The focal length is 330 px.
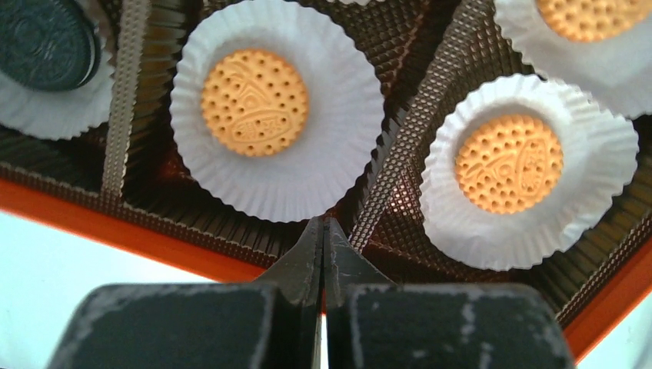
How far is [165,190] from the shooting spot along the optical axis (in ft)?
0.523

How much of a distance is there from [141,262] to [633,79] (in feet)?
0.879

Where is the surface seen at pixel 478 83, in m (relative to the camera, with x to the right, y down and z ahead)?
(0.066, -0.045, 0.144)

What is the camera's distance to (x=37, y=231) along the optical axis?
0.196 m

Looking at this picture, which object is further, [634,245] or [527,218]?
[527,218]

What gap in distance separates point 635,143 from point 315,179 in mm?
137

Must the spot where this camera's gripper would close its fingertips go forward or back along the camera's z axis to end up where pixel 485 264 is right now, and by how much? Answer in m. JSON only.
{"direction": "forward", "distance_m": 0.023}

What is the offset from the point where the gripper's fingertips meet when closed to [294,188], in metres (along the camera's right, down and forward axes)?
(-0.014, -0.016, 0.006)

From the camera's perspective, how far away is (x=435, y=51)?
0.440ft

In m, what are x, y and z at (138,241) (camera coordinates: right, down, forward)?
(-0.082, 0.024, 0.143)

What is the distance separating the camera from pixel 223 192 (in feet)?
0.511

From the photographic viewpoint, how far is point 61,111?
6.20 inches

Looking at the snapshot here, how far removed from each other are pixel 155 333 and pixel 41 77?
0.175 meters

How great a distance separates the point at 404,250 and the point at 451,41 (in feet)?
0.354

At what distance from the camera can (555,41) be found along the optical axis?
0.135m

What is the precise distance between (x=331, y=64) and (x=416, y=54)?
0.123 feet

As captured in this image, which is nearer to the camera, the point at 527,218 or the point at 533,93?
the point at 533,93

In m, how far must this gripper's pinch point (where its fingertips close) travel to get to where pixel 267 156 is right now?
0.042

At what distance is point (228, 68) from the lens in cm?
14.1

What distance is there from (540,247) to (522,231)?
0.010 metres

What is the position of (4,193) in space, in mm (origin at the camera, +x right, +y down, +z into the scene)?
(-141, 3, 143)

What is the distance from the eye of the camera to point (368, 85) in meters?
0.140

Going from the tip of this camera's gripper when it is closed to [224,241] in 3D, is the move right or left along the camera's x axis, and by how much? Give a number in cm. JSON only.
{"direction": "left", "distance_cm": 4.4}

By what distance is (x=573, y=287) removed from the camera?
151mm
